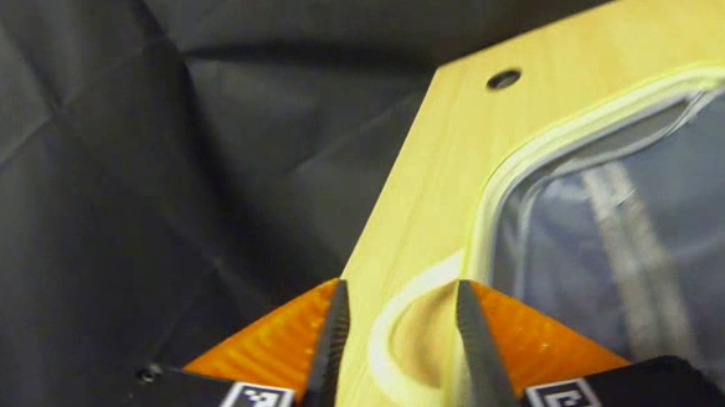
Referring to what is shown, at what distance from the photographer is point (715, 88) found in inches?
7.92

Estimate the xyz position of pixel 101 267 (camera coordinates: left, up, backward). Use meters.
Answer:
(0.430, -0.149, -0.554)

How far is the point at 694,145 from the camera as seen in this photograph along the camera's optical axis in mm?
210

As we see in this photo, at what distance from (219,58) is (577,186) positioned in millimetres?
666

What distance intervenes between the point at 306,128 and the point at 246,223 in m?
0.261

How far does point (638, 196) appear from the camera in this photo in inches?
9.03

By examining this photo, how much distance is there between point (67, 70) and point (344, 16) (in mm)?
501

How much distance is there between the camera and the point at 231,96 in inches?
27.75

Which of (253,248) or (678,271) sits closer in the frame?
(678,271)

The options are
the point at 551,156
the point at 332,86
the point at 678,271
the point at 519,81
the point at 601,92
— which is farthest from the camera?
the point at 332,86

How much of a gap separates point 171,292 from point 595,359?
719mm

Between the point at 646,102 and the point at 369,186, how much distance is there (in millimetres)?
572

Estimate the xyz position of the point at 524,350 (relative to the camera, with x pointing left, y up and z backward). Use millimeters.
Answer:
(-44, -51, -102)

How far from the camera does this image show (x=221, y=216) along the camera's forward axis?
0.761 metres

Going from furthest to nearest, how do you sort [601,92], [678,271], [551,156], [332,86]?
[332,86]
[601,92]
[551,156]
[678,271]

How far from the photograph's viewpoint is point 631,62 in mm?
362

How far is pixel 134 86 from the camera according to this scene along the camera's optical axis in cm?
61.0

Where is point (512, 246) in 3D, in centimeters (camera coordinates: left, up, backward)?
(-10.3, -3.8, -26.4)

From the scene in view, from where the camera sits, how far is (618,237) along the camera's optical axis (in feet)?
0.734

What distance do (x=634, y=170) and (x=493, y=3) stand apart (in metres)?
0.426

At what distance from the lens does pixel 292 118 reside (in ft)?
2.357

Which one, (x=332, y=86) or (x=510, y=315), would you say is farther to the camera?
(x=332, y=86)

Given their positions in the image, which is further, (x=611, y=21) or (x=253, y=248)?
(x=253, y=248)
